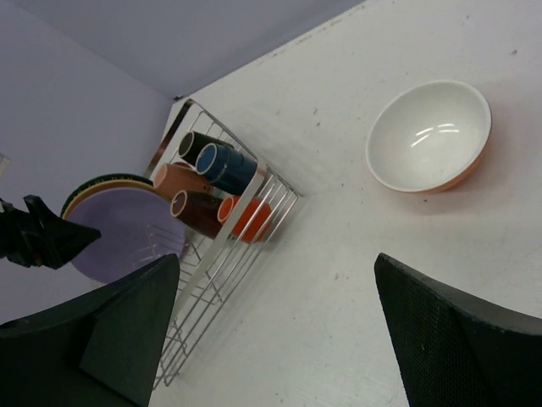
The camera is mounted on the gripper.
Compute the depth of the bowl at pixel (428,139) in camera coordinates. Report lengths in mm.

351 millimetres

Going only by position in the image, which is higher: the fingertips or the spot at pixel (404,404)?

the fingertips

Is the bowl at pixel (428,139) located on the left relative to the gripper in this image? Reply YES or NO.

NO

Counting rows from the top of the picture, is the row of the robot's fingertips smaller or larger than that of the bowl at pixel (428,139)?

larger

